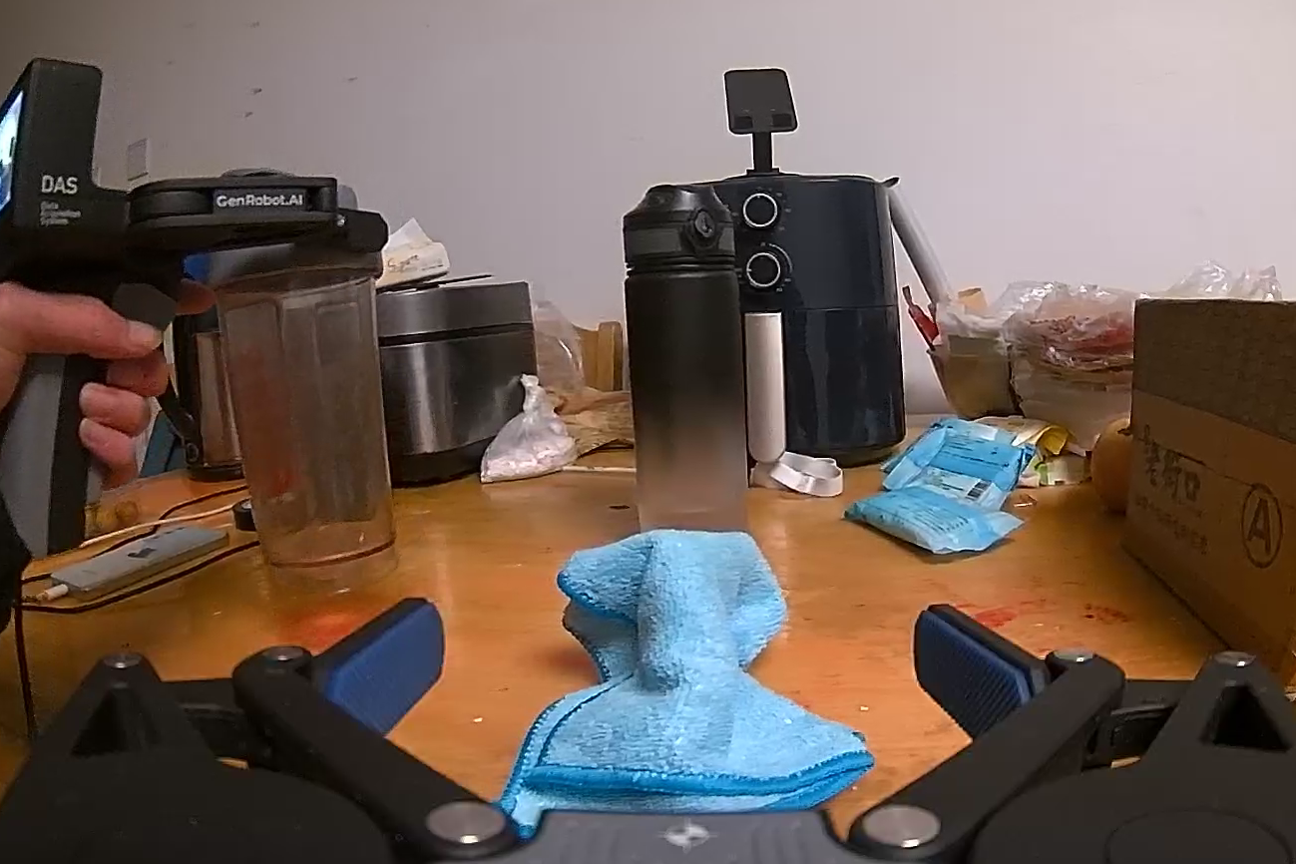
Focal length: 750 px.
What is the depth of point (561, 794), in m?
0.226
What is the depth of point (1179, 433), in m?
0.349
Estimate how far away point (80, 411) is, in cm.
21.3
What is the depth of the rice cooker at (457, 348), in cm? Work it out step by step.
Real size ≈ 20.3 cm
Edges: (451, 279), (469, 472)
Size in the image = √((469 - 451)² + (472 - 279)²) = 194 px
Depth = focal length · real size / size in the image = 750 · 20.3 / 194 = 78.5 cm
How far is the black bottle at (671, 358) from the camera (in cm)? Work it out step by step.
Real size ≈ 7.2 cm
Edges: (628, 361), (744, 355)
Size in the image = √((744 - 628)² + (361 - 355)²) = 116 px
Depth = focal length · real size / size in the image = 750 · 7.2 / 116 = 46.6 cm
